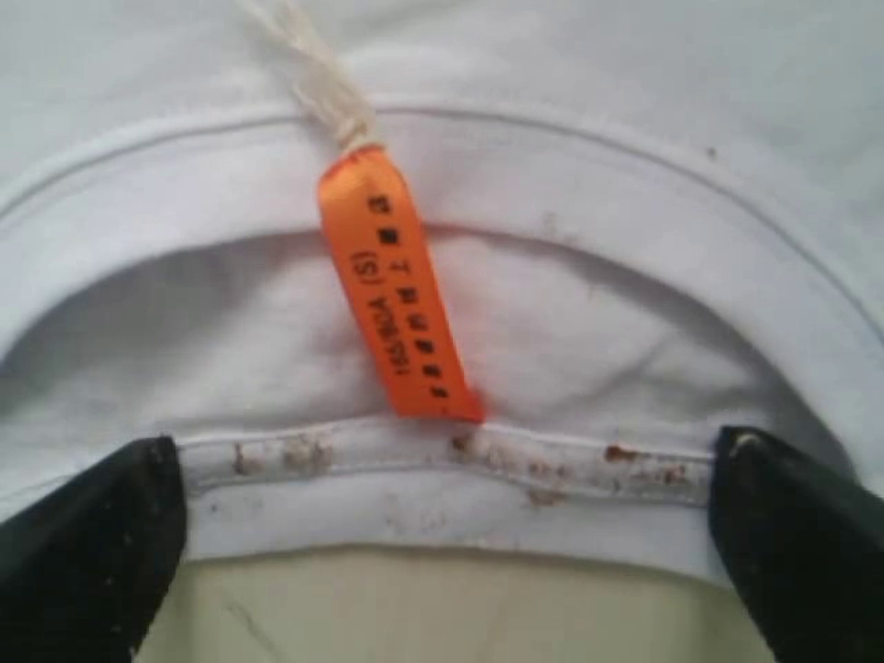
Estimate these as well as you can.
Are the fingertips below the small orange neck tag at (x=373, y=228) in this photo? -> Yes.
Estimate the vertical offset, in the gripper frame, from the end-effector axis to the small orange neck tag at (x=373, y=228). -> Up by 0.048 m.
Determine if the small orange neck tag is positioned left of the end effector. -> Yes.
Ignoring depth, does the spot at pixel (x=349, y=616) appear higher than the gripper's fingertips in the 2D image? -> No.
